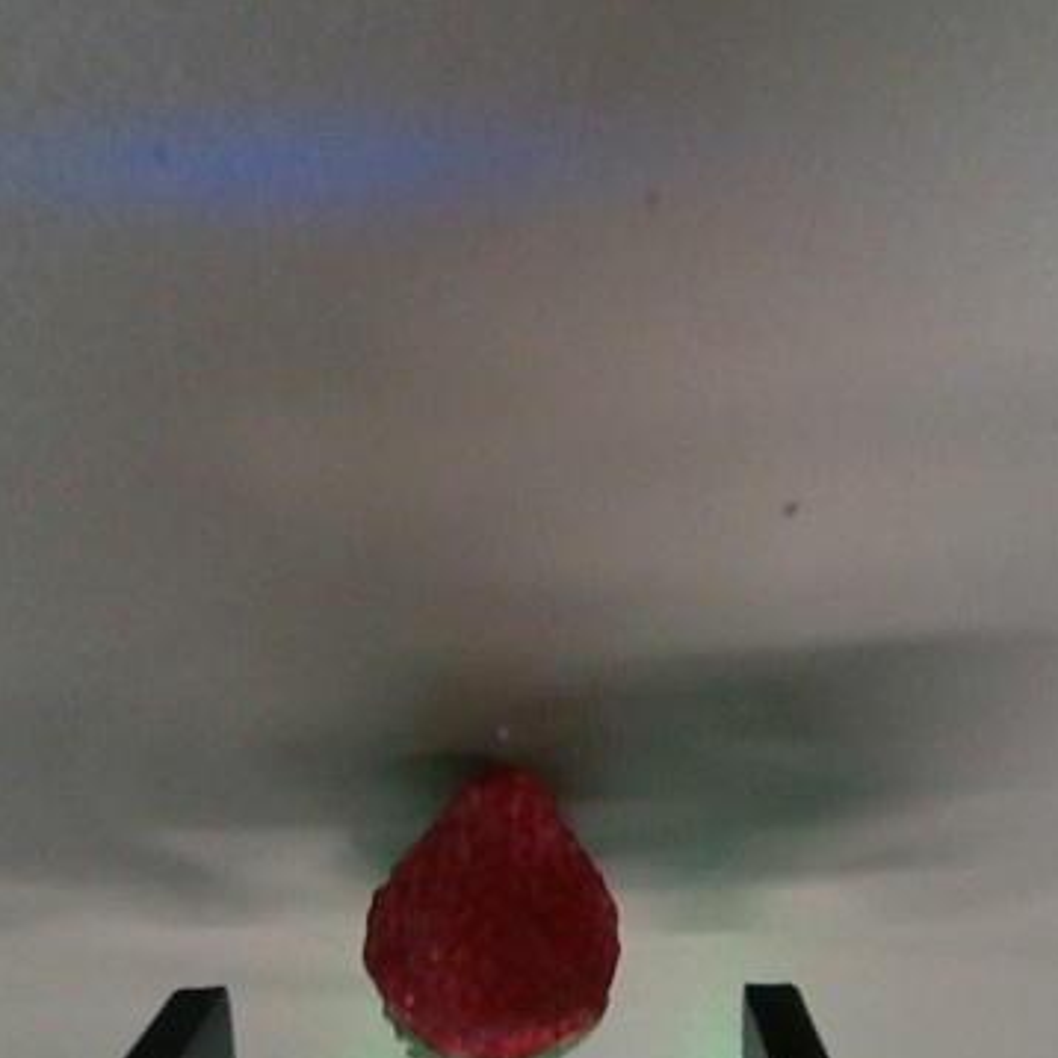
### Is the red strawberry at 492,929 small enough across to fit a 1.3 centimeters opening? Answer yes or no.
no

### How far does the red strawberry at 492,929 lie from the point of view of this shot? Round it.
About 14 centimeters from the camera.

